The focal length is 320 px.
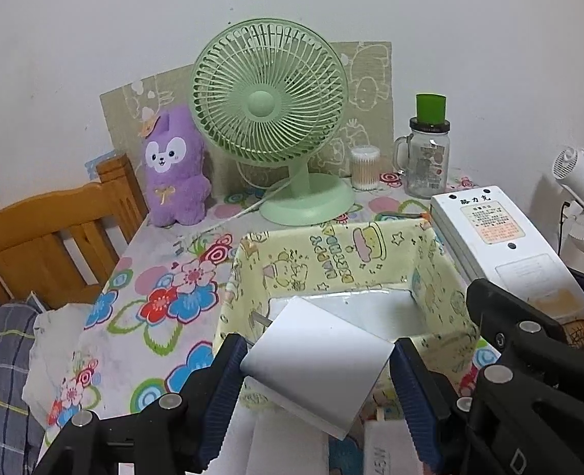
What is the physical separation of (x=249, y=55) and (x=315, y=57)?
0.08 metres

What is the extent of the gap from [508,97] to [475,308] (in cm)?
71.0

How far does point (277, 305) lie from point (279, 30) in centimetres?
33.8

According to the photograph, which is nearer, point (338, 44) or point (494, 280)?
point (494, 280)

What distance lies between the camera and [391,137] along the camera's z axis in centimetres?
61.7

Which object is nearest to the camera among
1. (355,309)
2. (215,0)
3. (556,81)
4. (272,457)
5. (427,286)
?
(272,457)

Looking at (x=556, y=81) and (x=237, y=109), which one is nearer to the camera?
(x=237, y=109)

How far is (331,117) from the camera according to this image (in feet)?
1.30

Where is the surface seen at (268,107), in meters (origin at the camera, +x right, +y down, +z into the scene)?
(-0.031, -0.163, 0.373)

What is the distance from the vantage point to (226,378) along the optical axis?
0.09 m

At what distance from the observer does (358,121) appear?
1.967ft

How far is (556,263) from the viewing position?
0.339 ft

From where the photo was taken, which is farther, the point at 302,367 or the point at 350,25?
the point at 350,25

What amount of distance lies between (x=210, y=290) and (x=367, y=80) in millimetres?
479

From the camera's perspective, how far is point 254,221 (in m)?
0.55

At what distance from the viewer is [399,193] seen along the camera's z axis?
56.4cm

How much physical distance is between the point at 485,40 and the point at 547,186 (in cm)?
46.5

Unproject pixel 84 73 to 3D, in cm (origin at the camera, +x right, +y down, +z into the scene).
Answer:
(-44.6, -35.4, 49.4)

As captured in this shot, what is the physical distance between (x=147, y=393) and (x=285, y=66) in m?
0.41

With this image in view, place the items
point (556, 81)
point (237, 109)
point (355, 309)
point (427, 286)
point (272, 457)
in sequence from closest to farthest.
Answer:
point (272, 457), point (427, 286), point (355, 309), point (237, 109), point (556, 81)

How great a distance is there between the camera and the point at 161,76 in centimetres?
52.6

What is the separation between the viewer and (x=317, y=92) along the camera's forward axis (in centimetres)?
36.6

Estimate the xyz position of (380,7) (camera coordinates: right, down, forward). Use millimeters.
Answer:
(157, -445, 466)
